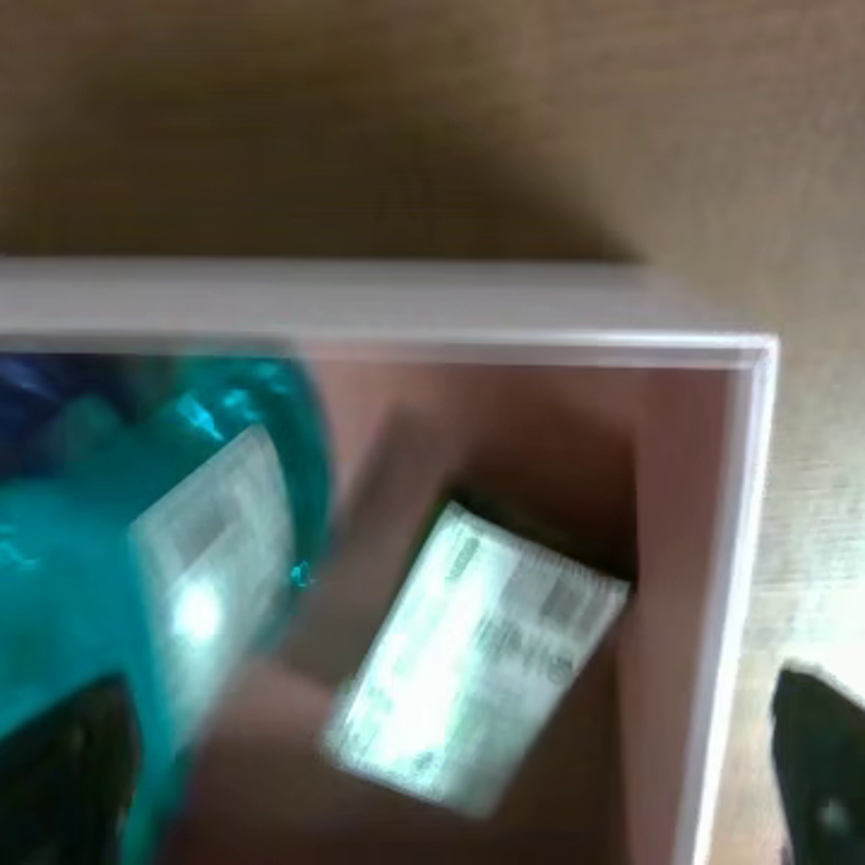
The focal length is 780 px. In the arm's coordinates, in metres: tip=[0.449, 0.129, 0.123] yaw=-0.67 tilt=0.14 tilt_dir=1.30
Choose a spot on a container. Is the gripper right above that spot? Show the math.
Container: at (597, 385)
Going straight down, the gripper lands at: (465, 422)
Offset right in the picture ≈ 0.035 m
Offset up in the picture ≈ 0.011 m
Picture right, in the arm's axes = (cos(yaw), sin(yaw)) = (cos(-0.67), sin(-0.67)) = (0.784, -0.621)
Picture up, in the arm's axes = (-sin(yaw), cos(yaw)) = (0.621, 0.784)
Move = offset right × picture right + offset up × picture up = 0.035 × (0.784, -0.621) + 0.011 × (0.621, 0.784) = (0.034, -0.013) m
Target = tip + move = (0.449, 0.129) + (0.034, -0.013) = (0.483, 0.116) m
Distance to move = √(0.034² + (-0.013)²) = 0.036 m
Lined up (within 0.02 m)? 0.036 ≥ 0.02, so no
